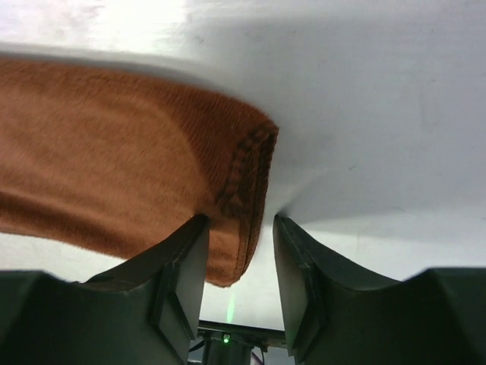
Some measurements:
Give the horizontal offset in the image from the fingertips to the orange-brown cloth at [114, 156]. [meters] Left 0.047 meters
